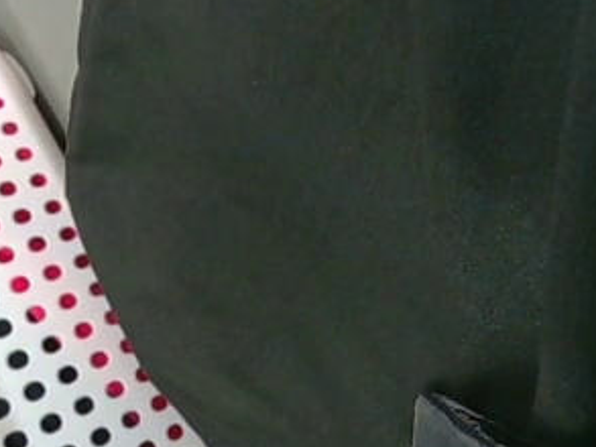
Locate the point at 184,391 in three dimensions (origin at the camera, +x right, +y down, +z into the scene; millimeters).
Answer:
(-32, 47, 219)

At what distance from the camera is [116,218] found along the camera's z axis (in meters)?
0.221

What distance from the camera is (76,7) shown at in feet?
0.745

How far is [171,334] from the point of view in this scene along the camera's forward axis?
0.694 ft

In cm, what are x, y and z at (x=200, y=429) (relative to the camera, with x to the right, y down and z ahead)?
(-2.8, 6.0, 22.5)

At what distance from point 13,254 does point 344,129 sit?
0.157m

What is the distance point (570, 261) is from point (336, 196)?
0.168ft

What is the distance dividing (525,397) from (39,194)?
192 millimetres

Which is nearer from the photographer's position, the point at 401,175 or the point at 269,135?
the point at 401,175

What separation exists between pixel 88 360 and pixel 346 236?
0.135 metres

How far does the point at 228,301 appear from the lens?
0.197m

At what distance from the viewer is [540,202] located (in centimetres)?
10.5

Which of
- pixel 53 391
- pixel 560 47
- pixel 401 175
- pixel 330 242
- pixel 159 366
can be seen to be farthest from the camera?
pixel 53 391

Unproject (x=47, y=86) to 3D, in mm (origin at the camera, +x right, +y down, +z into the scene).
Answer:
(-90, -49, 281)

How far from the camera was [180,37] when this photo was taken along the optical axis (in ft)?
0.554

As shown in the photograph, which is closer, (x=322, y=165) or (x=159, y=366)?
(x=322, y=165)

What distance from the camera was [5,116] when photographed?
273 millimetres

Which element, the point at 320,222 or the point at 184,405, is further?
the point at 184,405

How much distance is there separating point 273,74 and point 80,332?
140 mm

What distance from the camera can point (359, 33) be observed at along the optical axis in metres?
0.122

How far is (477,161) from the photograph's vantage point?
0.366 ft

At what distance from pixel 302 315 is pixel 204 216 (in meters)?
0.038

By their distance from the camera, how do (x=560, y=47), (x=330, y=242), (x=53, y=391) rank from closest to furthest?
1. (x=560, y=47)
2. (x=330, y=242)
3. (x=53, y=391)
